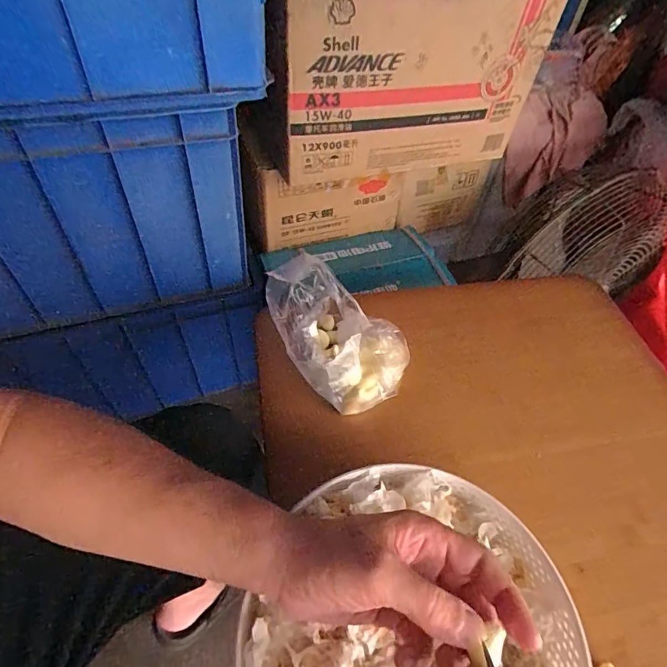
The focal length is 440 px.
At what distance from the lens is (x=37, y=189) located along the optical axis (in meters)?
0.549

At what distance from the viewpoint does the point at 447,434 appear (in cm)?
46.7

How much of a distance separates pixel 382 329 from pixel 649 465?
0.305 metres

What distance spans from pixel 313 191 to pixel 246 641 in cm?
63.1

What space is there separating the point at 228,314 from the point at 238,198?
0.224m

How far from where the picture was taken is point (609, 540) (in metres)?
0.405

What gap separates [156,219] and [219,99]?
200 mm

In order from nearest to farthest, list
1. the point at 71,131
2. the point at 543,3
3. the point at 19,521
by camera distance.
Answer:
the point at 19,521, the point at 71,131, the point at 543,3

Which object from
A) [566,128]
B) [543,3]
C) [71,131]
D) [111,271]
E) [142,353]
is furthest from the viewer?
[566,128]

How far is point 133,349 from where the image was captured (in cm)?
75.6

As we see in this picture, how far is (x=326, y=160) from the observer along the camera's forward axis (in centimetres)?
64.8

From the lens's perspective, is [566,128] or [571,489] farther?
[566,128]

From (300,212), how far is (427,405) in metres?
0.436

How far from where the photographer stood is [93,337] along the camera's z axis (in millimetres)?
720

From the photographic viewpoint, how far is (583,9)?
1086mm

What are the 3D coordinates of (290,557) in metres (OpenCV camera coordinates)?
(-0.025, 0.131, 0.259)

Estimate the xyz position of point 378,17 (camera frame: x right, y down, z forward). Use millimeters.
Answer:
(52, -362, 506)

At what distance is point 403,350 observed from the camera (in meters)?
0.466

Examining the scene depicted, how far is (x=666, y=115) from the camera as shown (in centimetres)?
97.8

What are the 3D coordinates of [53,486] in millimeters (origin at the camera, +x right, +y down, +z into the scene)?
(-190, 104, 300)

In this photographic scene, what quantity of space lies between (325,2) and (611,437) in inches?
22.63

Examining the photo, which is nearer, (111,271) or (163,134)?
(163,134)
